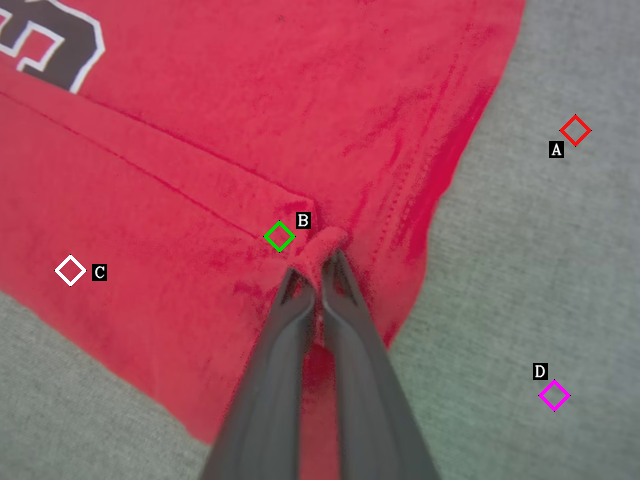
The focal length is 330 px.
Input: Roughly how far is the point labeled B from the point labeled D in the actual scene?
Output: 10.0cm
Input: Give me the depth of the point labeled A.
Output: 11.1cm
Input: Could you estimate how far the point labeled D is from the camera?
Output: 10.1cm
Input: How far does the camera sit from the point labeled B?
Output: 10.8cm
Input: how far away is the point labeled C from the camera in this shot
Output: 11.4cm
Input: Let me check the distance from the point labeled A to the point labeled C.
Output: 18.4cm
